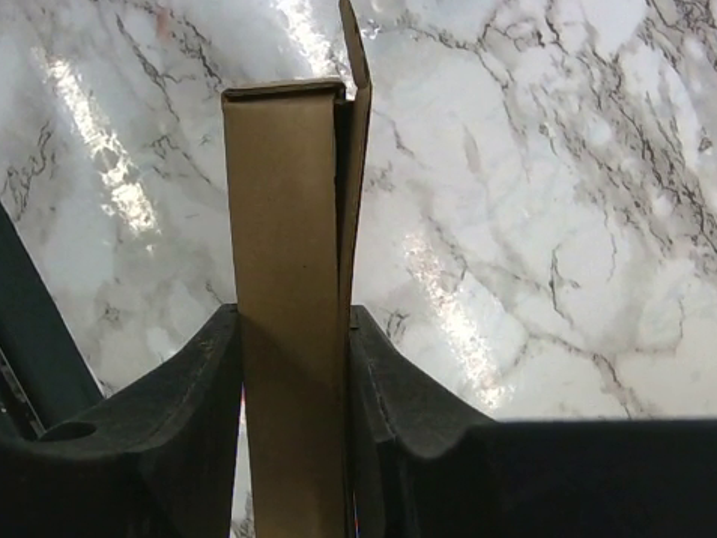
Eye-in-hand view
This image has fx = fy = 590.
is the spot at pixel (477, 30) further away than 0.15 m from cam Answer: Yes.
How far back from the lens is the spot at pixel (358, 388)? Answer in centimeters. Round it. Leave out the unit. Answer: 10
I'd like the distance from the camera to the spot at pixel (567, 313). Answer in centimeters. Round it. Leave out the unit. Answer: 26
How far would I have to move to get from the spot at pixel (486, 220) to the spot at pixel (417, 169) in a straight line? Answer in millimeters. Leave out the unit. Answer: 36
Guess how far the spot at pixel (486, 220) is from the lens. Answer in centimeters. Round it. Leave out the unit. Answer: 25
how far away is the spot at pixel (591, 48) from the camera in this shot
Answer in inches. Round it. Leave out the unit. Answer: 10
